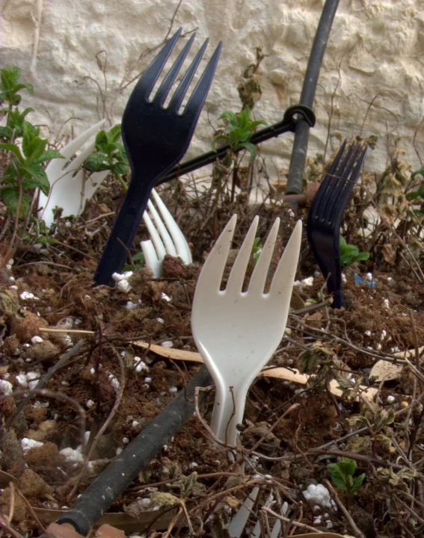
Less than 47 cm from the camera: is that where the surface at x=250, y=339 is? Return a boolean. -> true
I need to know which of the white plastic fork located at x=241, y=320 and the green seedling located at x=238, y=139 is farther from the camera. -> the green seedling
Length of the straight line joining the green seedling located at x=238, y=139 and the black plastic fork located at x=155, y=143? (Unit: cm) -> They're about 6.7 cm apart.
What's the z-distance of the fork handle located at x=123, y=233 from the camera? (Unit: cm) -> Roughly 27.5 cm from the viewpoint.
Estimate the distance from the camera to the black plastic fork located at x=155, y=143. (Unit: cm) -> Depth: 27.1 cm.
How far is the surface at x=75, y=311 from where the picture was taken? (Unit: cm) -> Roughly 26.5 cm.
